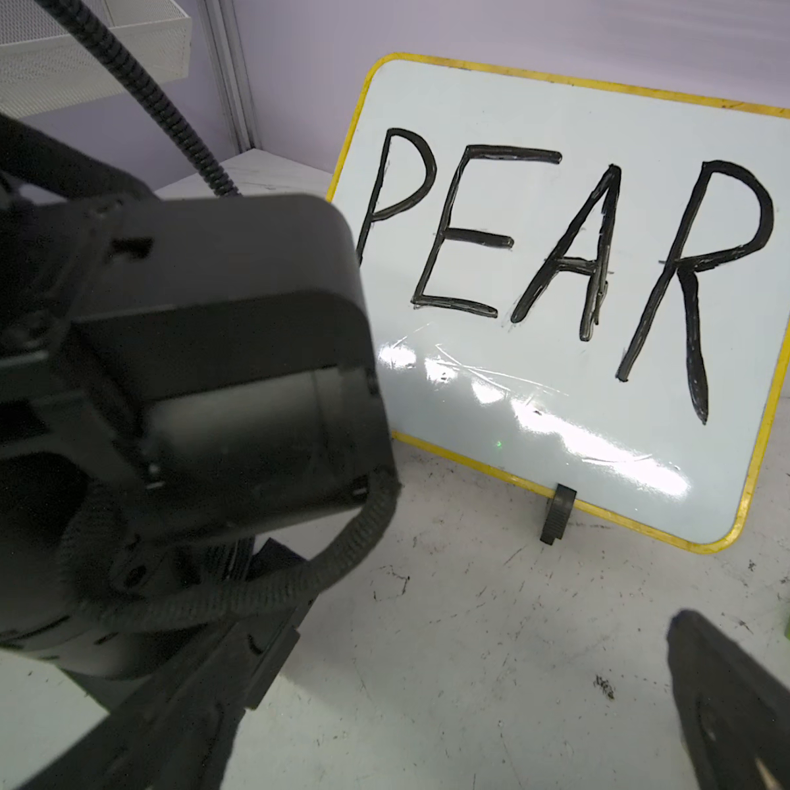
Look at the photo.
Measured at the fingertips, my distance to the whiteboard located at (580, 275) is 267 mm.
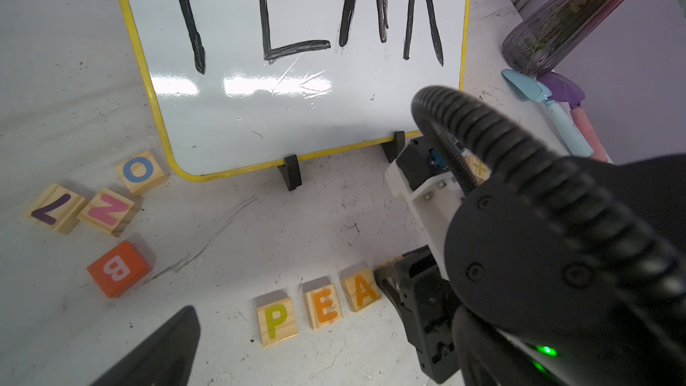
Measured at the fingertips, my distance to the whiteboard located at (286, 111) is 199 mm.
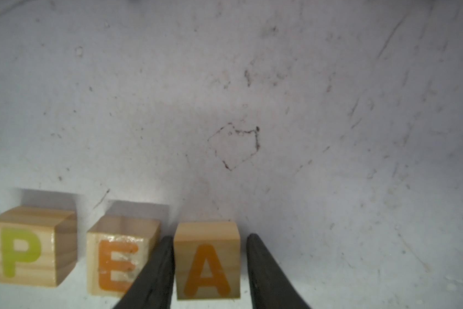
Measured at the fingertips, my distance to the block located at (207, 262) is 11 mm.
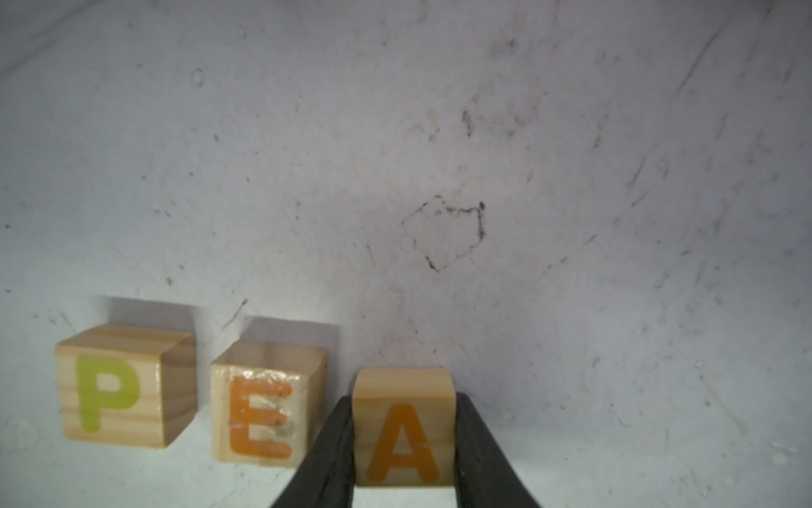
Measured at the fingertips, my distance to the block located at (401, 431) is 12 mm.
